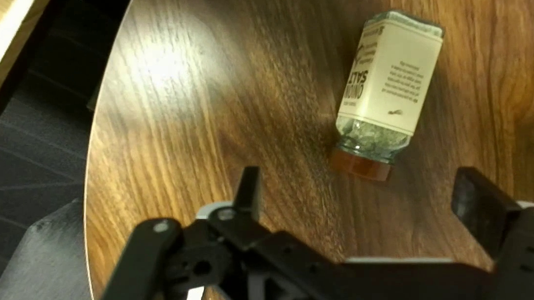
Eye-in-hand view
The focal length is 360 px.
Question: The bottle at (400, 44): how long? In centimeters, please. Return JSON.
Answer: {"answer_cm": 10}

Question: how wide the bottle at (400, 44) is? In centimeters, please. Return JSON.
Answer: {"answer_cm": 5}

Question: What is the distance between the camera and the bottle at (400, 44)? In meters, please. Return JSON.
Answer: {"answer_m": 0.22}

